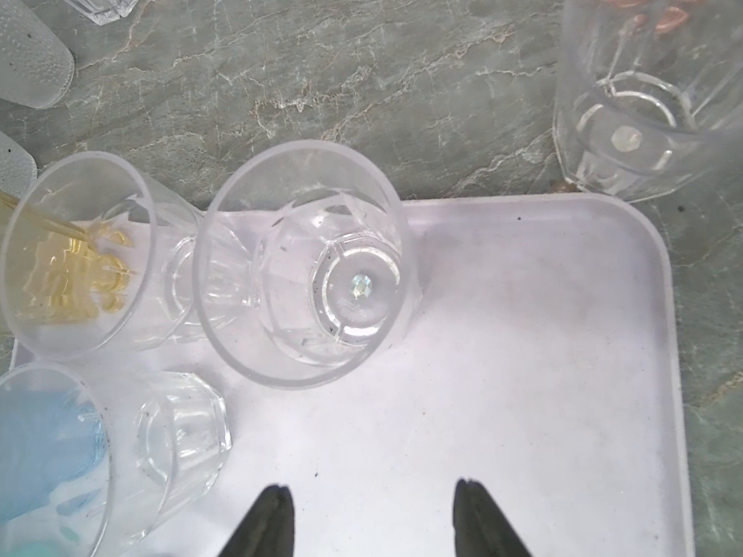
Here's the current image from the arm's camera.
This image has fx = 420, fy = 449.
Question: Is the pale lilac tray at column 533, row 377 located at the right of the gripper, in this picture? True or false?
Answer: true

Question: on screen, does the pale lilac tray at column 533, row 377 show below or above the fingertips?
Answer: above

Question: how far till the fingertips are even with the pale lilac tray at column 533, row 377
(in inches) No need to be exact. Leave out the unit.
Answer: 4

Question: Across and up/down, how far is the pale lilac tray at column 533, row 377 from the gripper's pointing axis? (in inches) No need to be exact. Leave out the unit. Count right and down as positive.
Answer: 3, 2

